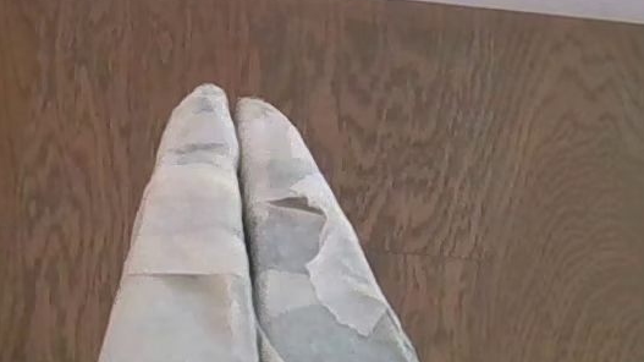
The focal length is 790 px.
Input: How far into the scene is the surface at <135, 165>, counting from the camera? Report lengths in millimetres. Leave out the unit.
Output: 594
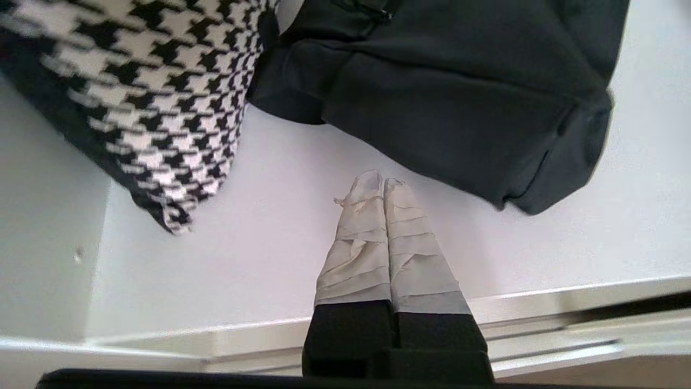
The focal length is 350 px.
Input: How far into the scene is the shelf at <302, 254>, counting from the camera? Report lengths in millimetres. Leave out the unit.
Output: 294
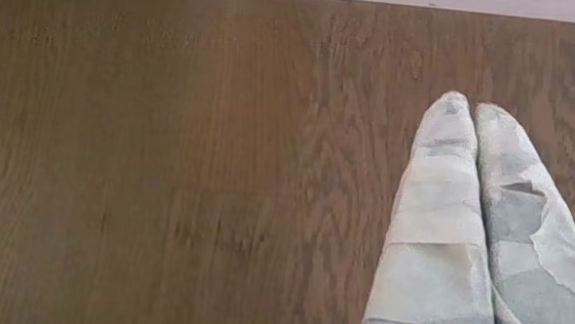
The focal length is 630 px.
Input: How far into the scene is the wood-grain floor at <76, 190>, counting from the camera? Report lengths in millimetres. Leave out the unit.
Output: 666
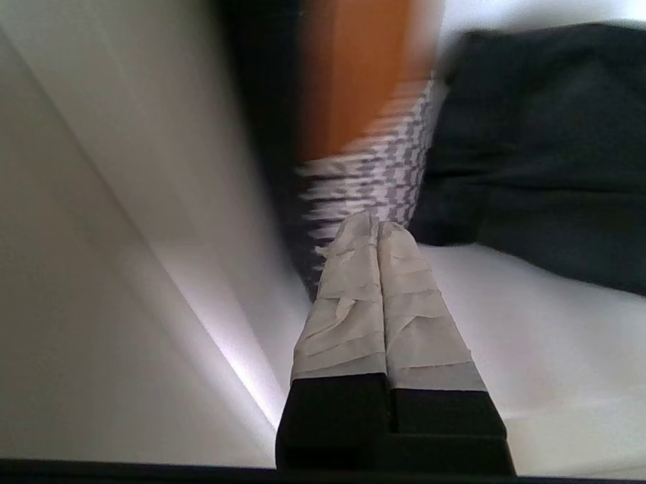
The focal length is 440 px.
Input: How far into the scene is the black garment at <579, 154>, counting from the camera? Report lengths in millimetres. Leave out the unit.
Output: 417
